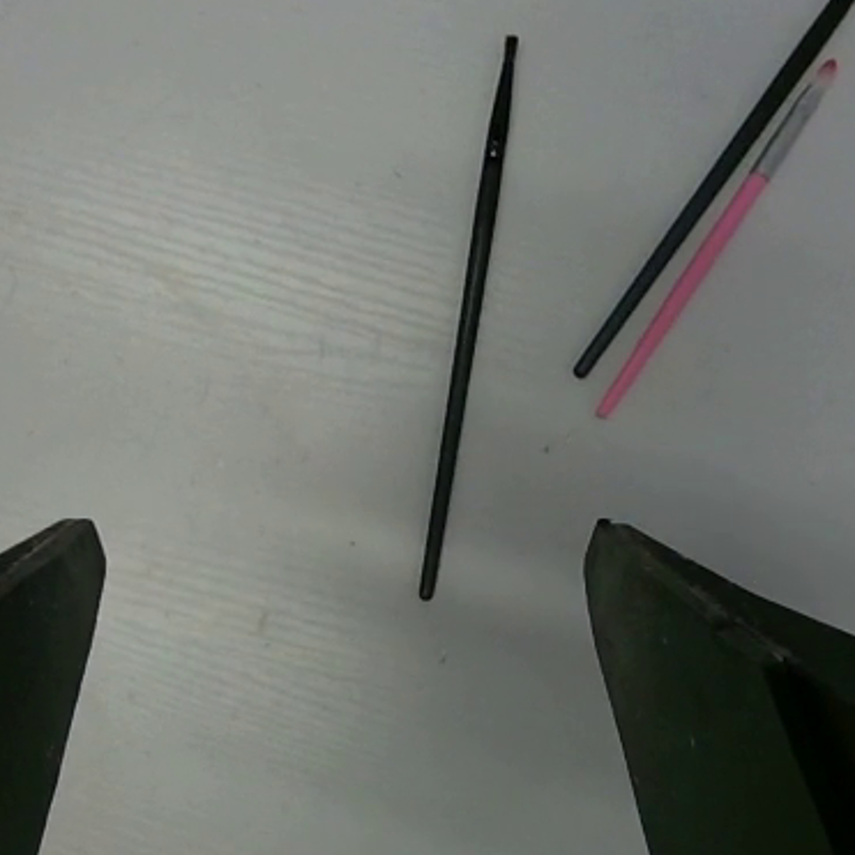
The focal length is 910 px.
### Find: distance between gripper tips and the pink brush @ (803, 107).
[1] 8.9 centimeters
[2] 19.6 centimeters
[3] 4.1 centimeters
[2] 19.6 centimeters

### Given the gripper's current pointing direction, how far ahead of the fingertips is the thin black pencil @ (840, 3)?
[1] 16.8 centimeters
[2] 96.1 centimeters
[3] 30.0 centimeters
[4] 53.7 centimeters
[1] 16.8 centimeters

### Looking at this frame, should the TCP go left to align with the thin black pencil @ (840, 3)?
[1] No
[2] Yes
[1] No

